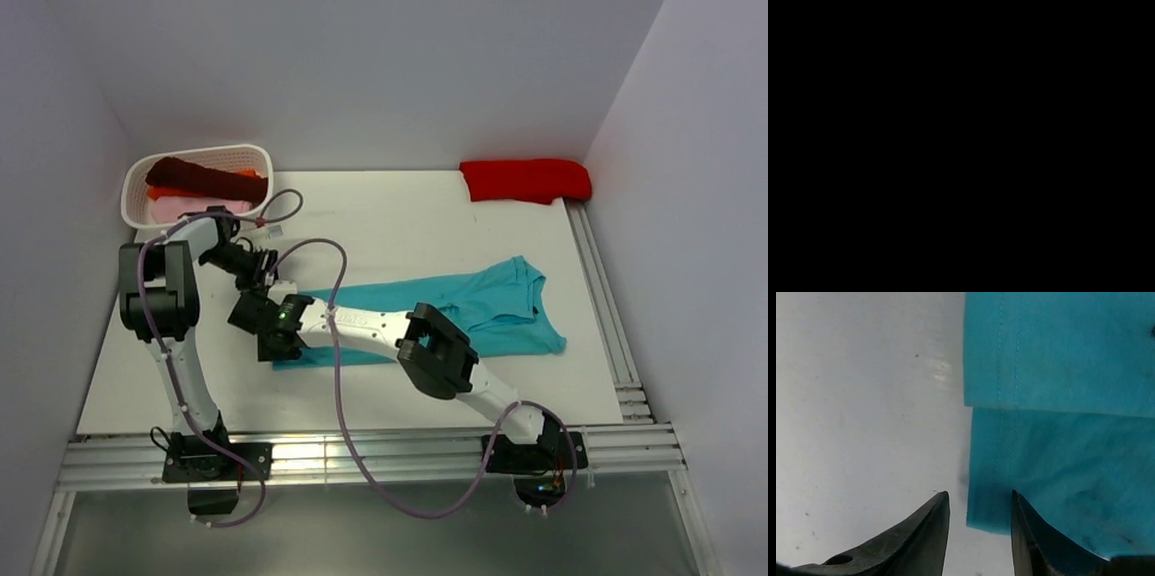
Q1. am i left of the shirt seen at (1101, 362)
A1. Yes.

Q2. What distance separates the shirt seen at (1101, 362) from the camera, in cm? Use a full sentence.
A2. The estimated depth of the shirt seen at (1101, 362) from the camera is 11.2 centimeters.

